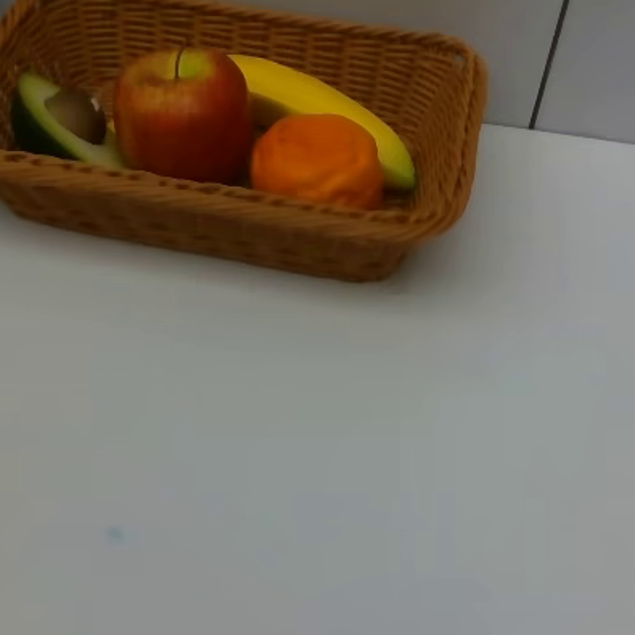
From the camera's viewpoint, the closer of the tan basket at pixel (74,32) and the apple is the apple.
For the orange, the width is 70 mm.
